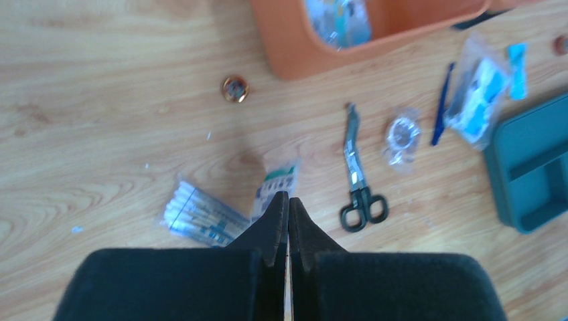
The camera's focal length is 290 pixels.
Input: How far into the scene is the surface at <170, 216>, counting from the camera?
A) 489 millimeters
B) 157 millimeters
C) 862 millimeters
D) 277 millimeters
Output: D
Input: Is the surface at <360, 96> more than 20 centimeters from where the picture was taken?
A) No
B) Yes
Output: B
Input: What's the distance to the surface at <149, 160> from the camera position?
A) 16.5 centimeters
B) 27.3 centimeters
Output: B
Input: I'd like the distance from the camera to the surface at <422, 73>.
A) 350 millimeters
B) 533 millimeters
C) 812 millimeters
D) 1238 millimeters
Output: A
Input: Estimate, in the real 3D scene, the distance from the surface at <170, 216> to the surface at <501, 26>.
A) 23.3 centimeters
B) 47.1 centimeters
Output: B
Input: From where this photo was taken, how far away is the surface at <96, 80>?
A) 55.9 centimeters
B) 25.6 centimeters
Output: B
